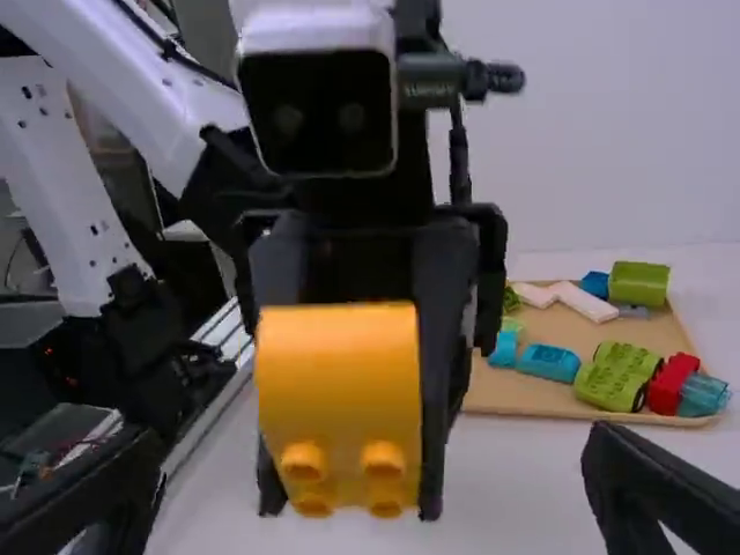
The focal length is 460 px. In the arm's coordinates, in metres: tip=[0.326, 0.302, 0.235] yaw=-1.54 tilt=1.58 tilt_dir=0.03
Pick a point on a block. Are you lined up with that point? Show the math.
Block: at (339, 399)
Going straight down, the gripper lands at: (374, 449)
Error right in the picture: about -0.004 m
Error up in the picture: about -0.004 m
Picture right, in the arm's axes = (cos(yaw), sin(yaw)) = (cos(-1.54), sin(-1.54)) = (0.031, -1.000)
Picture up, in the arm's axes = (-sin(yaw), cos(yaw)) = (1.000, 0.031)
Move = error right * picture right + error up * picture up = -0.004 * (0.031, -1.000) + (-0.004) * (1.000, 0.031) = (-0.004, 0.004) m
Target = tip + move = (0.326, 0.302) + (-0.004, 0.004) = (0.322, 0.306) m
Length of the move = sqrt((-0.004)^2 + 0.004^2) = 0.006 m
Lined up (within 0.02 m)? 0.006 < 0.02, so yes
